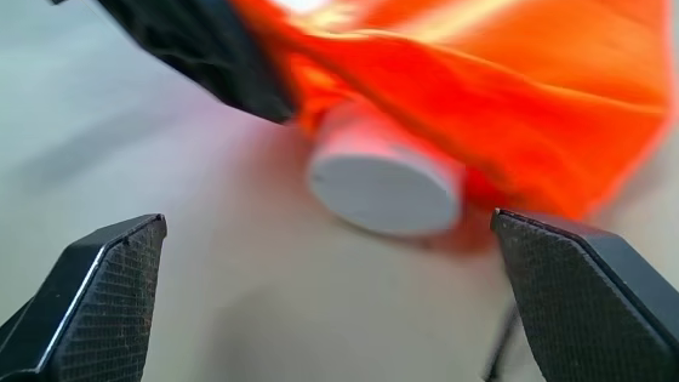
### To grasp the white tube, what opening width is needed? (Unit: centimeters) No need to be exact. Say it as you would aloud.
four centimetres

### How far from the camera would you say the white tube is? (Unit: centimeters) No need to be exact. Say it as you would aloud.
eleven centimetres

